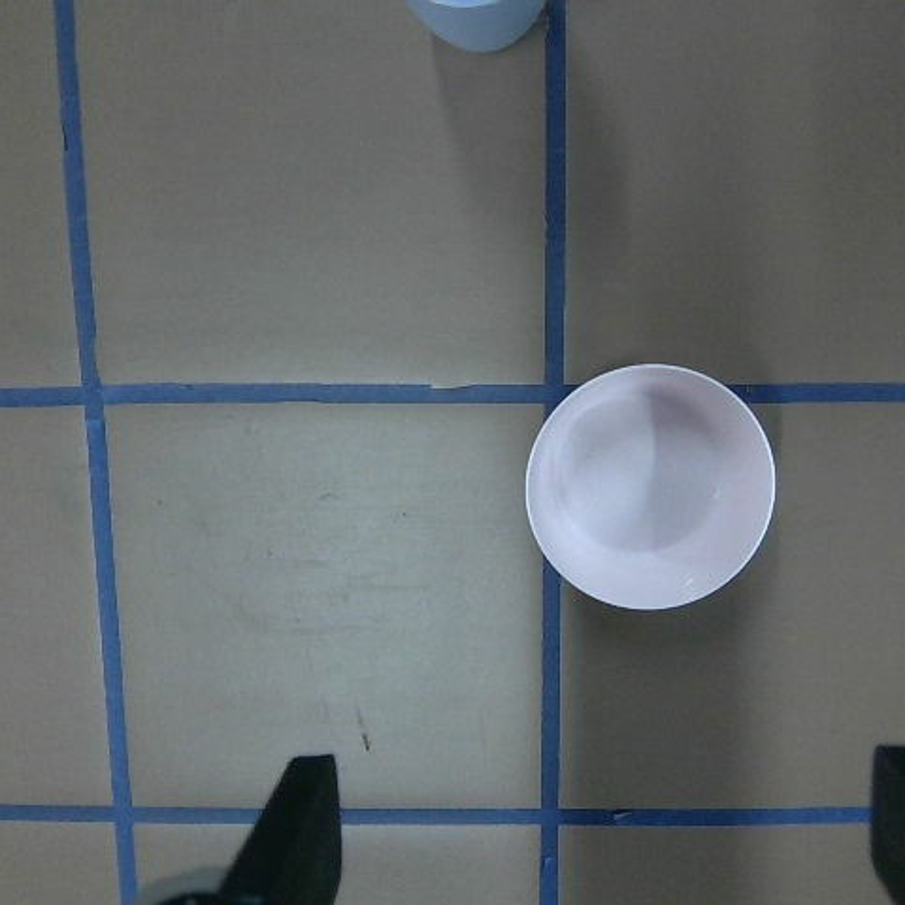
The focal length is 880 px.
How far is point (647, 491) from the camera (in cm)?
45.6
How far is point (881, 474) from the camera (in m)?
0.46
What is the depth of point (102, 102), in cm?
42.4
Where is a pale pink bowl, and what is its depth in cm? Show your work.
Location: (649, 487)
Edges: (526, 487), (777, 487)
Apparent size = 777 - 526 = 251 px
Real size: about 12.1 cm
Distance from the camera = focal length * real size / apparent size = 880 * 12.1 / 251 = 42.4 cm
